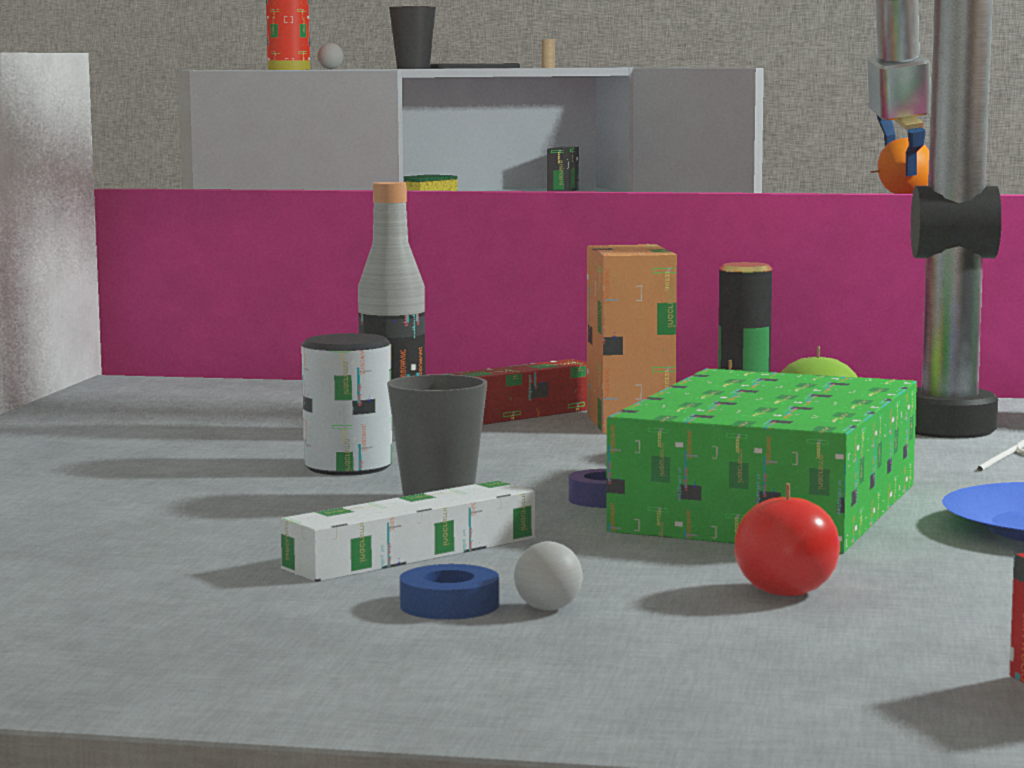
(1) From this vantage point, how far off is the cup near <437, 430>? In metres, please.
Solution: 1.48 meters, roughly.
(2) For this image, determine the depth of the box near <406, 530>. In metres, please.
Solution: Roughly 1.33 meters from the viewpoint.
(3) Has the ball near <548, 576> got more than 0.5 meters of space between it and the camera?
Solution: yep
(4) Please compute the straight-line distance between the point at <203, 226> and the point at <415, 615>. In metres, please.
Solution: Around 1.03 meters, point to point.
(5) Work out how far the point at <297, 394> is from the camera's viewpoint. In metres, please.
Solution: Roughly 2.01 meters.
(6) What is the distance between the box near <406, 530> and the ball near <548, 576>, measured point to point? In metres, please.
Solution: ~0.16 meters
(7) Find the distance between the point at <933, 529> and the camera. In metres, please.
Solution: 1.42 meters or so.
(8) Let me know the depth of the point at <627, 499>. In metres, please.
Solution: Maybe 1.41 meters.
